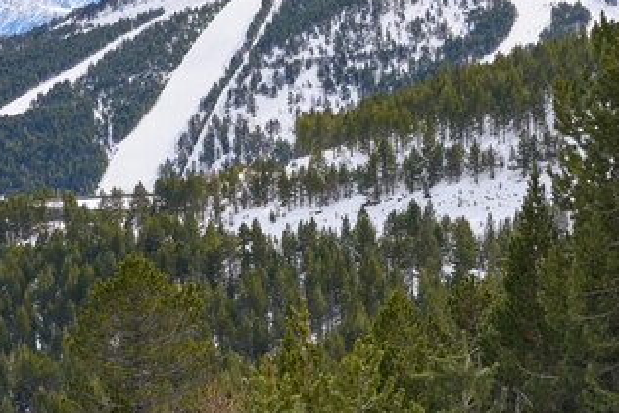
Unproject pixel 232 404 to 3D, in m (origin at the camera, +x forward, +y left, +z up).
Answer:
(27.43, 2.37, -6.11)

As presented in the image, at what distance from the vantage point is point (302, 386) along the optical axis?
1144 inches

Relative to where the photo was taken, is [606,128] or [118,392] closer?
[606,128]

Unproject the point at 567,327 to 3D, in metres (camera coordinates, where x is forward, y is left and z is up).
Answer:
(24.06, -7.18, -3.39)

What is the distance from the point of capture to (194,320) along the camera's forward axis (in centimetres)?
3366

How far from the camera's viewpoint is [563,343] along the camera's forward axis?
24374 millimetres

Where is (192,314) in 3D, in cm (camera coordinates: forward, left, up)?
(3350, 438, -406)

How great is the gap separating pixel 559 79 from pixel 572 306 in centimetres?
598

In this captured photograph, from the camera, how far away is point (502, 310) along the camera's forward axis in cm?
2775

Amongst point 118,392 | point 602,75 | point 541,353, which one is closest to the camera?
point 602,75

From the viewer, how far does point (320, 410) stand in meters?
24.3

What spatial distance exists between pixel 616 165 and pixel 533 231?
212 inches

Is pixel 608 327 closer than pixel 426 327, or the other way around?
pixel 608 327

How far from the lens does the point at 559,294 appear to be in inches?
923

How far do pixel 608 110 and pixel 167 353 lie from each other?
17736 millimetres

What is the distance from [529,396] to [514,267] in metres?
3.92

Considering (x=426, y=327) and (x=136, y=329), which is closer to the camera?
(x=136, y=329)

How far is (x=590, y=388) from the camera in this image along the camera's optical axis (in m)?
24.5

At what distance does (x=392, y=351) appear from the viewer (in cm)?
2879

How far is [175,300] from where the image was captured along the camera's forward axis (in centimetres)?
3234

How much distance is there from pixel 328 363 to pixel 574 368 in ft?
40.7

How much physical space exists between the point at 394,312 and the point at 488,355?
182 inches

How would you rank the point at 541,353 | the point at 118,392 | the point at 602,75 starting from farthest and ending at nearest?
the point at 118,392 > the point at 541,353 > the point at 602,75
